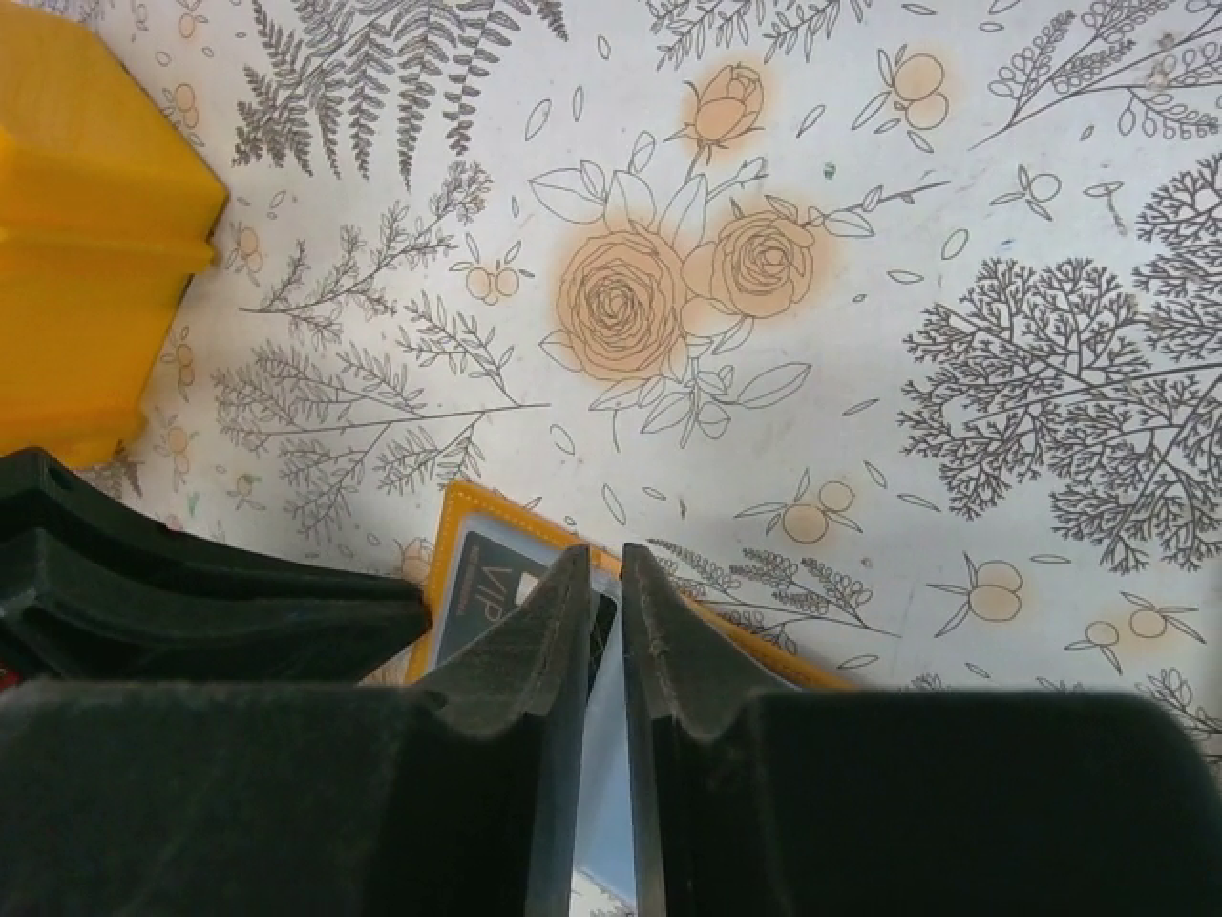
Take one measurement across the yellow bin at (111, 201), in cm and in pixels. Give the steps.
Actual size: about 16.0 cm
Edge pixels: (112, 56), (112, 453)
Size in the image = 453 - 56 = 397 px
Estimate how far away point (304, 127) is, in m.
0.25
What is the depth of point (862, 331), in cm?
18.0
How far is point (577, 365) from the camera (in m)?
0.22
